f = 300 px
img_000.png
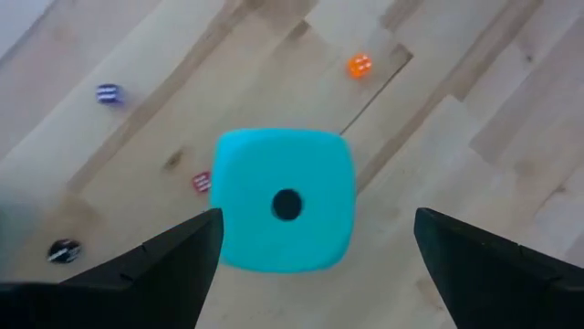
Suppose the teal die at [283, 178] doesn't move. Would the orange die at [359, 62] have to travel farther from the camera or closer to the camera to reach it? closer
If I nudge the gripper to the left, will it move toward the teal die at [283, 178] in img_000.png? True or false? true
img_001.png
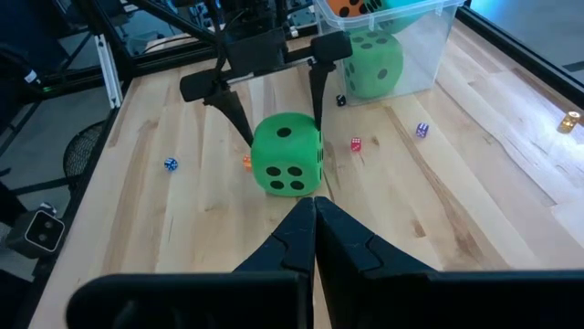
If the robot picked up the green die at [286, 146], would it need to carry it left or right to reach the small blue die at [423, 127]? right
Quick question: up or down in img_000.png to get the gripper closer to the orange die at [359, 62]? up
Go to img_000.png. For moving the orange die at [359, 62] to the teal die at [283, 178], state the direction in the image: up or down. down
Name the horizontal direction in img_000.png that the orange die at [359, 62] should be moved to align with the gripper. left
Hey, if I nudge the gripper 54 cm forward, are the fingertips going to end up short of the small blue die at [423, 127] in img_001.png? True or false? false
